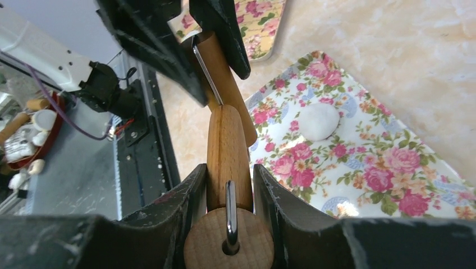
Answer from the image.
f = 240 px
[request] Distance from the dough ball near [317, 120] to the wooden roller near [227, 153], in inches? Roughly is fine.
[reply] 8 in.
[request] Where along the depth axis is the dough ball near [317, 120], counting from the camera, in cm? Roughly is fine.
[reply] 31 cm.
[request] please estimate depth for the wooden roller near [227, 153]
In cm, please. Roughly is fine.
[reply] 14 cm.
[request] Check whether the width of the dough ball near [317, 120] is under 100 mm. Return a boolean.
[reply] True
